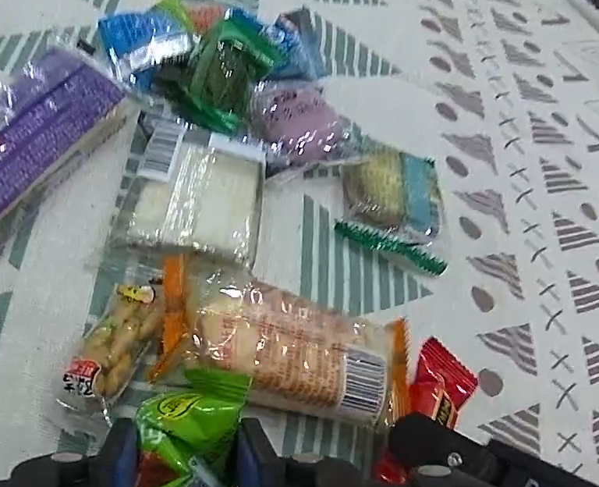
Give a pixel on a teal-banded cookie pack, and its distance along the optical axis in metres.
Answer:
(395, 186), 0.279 metres

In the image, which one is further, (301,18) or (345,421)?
(301,18)

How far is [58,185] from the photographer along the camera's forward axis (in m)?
0.220

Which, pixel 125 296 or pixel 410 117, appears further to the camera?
pixel 410 117

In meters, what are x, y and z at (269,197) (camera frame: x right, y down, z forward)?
(-0.013, -0.021, 0.264)

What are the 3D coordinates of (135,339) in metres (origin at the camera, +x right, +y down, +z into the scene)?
(-0.055, 0.032, 0.188)

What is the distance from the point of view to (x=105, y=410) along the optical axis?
0.587 ft

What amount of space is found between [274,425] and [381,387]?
0.043 meters

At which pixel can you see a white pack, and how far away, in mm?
(201, 198), 222 mm

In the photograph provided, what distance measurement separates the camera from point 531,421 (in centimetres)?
26.8

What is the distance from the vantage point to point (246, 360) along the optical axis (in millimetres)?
190

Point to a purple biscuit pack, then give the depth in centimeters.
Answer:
(13,147), 19.2 centimeters

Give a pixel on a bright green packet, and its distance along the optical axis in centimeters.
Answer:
(182,443), 12.9 centimeters

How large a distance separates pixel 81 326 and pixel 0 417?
45mm

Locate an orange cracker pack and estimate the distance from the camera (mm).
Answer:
[288,355], 199 mm

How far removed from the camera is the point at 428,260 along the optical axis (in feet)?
0.903

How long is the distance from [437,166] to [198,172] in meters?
0.163

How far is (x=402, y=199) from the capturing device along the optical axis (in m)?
0.275

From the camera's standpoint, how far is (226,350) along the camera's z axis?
0.617ft

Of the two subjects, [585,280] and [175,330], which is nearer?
[175,330]

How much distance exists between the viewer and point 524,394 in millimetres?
273

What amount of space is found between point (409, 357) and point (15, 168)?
180mm
